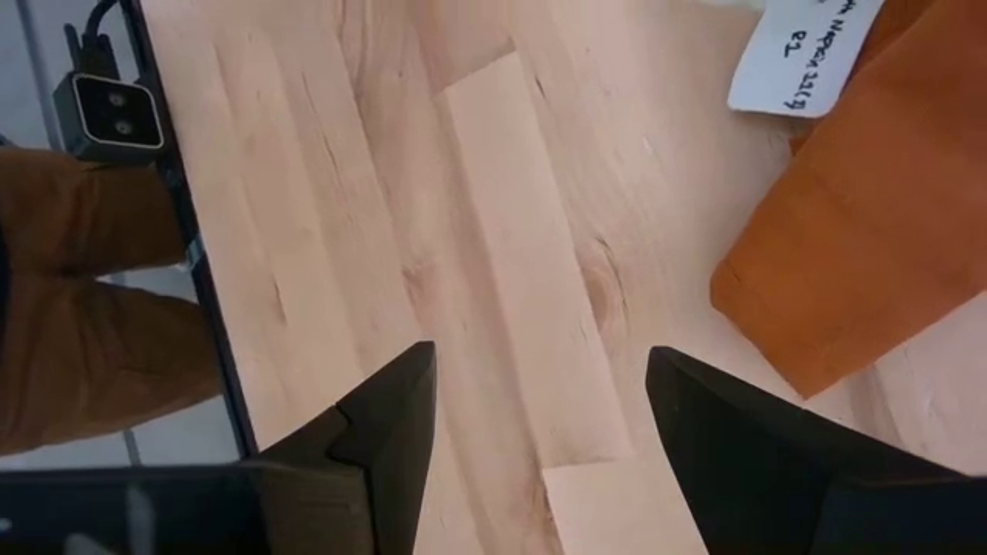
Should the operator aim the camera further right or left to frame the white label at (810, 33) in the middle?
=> right
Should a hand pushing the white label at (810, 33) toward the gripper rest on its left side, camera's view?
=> no
